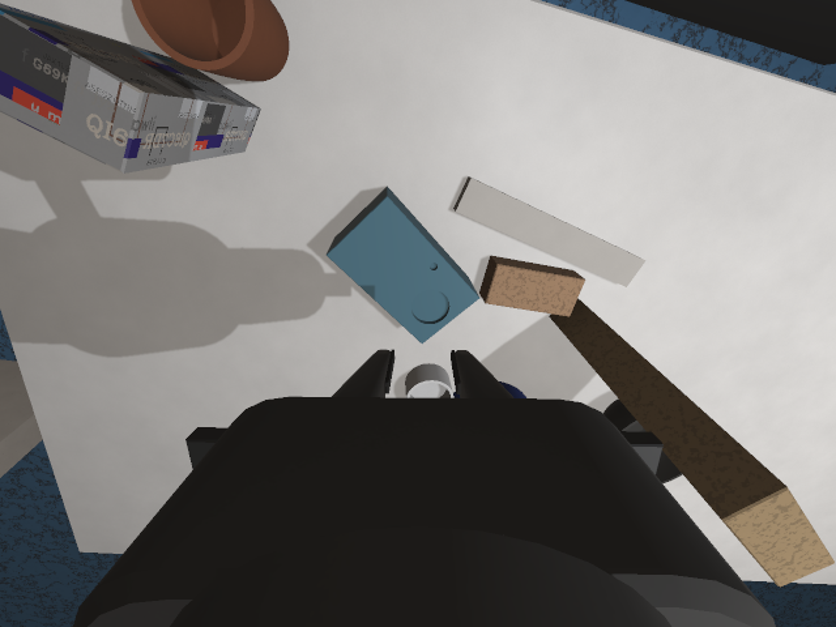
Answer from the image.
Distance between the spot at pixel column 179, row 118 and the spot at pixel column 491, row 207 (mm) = 188
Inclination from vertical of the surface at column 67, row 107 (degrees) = 90
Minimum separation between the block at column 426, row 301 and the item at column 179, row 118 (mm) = 79
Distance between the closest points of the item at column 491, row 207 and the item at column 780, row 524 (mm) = 25
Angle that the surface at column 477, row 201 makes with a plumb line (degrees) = 90
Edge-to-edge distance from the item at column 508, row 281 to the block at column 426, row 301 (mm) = 12
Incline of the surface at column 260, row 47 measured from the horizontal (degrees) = 89
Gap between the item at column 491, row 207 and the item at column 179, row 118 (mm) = 142
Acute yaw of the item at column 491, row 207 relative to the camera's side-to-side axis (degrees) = 24
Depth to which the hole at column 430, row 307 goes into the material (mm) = 4
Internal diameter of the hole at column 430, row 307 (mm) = 28
